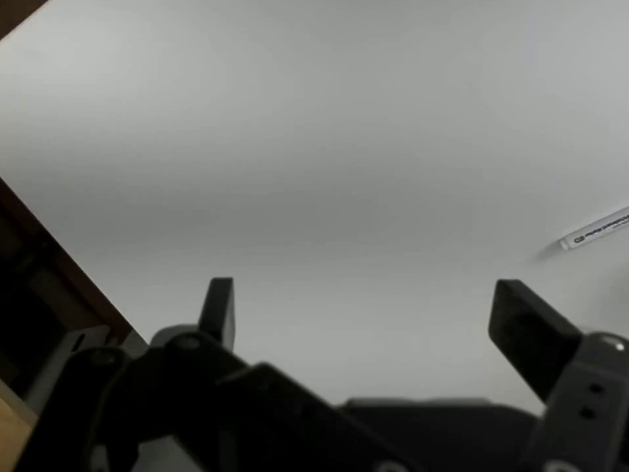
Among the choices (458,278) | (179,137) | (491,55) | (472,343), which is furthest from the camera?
(472,343)

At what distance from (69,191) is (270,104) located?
0.306 m

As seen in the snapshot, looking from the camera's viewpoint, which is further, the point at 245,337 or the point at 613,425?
the point at 245,337

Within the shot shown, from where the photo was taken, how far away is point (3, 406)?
109.2 centimetres

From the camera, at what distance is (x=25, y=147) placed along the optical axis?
1.898 ft

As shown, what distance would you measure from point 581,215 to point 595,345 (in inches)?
17.30

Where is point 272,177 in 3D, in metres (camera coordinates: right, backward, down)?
(-0.049, -0.542, -0.066)

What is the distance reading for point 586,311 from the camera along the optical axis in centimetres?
57.6

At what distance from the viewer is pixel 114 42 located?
484 millimetres

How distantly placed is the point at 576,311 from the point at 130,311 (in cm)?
60.0

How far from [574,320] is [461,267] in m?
0.147

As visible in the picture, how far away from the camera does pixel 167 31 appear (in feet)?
1.536

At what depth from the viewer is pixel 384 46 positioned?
0.445 metres

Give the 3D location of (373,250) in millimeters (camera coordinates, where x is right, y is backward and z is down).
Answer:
(69, -575, 17)

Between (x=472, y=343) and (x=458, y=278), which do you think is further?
(x=472, y=343)

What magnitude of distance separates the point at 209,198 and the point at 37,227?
55.68 inches

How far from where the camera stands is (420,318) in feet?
2.052

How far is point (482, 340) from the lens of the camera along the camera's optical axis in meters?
0.628

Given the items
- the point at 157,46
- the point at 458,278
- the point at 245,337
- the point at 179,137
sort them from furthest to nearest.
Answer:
the point at 245,337
the point at 458,278
the point at 179,137
the point at 157,46

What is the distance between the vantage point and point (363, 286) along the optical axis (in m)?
0.610

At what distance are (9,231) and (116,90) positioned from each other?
1.521m

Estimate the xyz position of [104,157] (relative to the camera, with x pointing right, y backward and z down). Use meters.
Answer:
(-0.255, -0.566, -0.095)

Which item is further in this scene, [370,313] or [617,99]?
[370,313]
